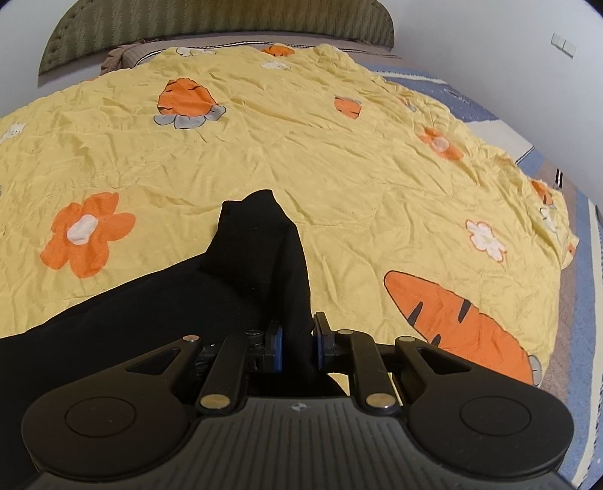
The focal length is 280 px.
Operator: Report the depth value at the headboard at (218, 17). Reply in plain English.
Robot: The depth of the headboard at (218, 17) is 89.0 centimeters.
Operator: Quick one: depth of the black pants at (234, 286)? Reply in plain English.
Robot: The black pants at (234, 286) are at a depth of 17.8 centimeters.
Operator: checking depth order, the blue sheet at (452, 98) or the spot at pixel (126, 44) nearer the camera? Reply in plain English.
Robot: Of the spot at pixel (126, 44) and the blue sheet at (452, 98), the one nearer the lens is the spot at pixel (126, 44).
Operator: Which has the larger depth value, the spot at pixel (290, 26) or the yellow quilt at (301, 150)? Reply in plain English.
Robot: Between the yellow quilt at (301, 150) and the spot at pixel (290, 26), the one that lies farther from the camera is the spot at pixel (290, 26).
Operator: Estimate the distance between the camera and the spot at pixel (87, 240). Reply in plain English.
Robot: Relative to the camera, the spot at pixel (87, 240) sits at a depth of 18.7 centimeters.
Operator: What is the depth value of the spot at pixel (253, 159)? Reply in plain English.
Robot: From the lens, the spot at pixel (253, 159) is about 28.7 centimeters away.
